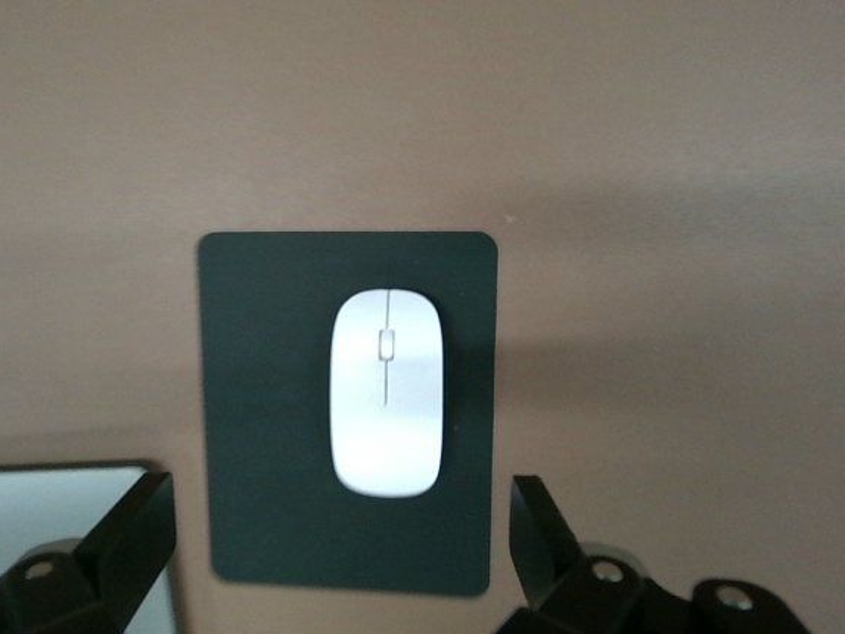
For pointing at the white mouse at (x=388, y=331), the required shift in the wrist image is up.
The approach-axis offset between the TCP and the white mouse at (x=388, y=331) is 5 in.
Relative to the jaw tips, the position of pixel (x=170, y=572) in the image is lower.
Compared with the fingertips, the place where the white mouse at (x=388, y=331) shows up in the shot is higher.
